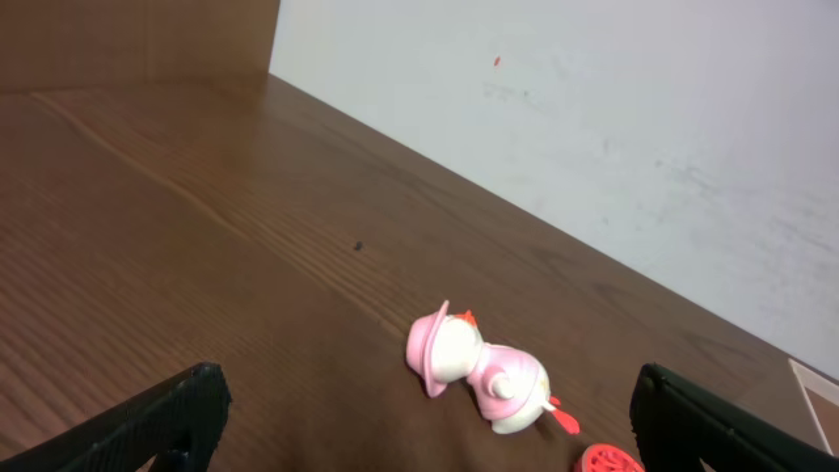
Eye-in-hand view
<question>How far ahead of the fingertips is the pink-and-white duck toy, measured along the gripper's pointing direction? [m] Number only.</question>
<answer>0.152</answer>
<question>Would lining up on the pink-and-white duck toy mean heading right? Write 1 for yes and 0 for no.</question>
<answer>1</answer>
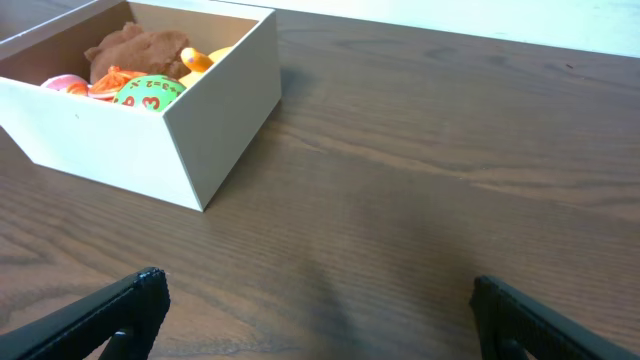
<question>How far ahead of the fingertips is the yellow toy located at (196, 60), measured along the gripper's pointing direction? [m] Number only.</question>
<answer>0.229</answer>
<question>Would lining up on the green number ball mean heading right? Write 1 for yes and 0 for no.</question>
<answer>0</answer>
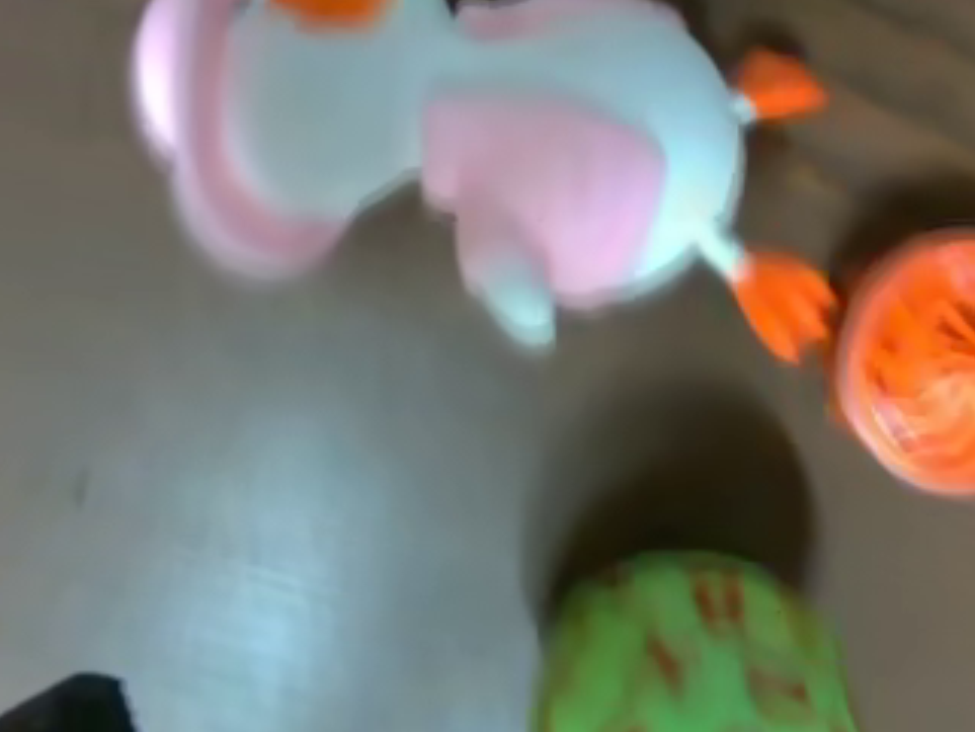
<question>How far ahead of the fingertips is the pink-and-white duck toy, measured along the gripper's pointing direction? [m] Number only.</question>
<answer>0.090</answer>
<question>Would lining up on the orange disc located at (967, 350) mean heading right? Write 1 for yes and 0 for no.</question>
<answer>1</answer>
